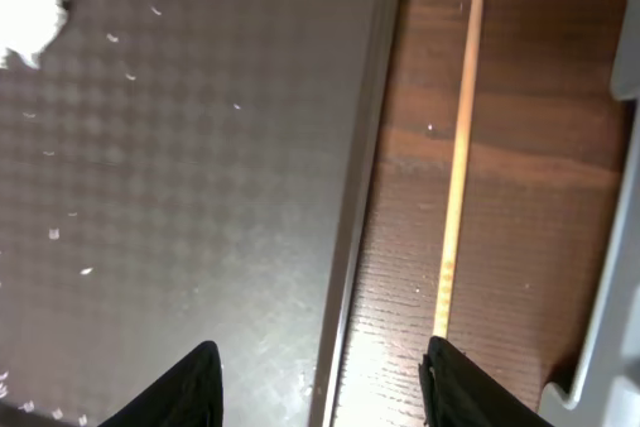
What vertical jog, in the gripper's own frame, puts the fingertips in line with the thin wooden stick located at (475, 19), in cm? up: 8.1 cm
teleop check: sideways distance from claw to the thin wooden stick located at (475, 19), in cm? right: 8.2 cm
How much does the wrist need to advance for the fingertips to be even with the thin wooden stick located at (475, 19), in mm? 165 mm
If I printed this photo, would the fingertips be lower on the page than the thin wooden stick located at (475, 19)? yes
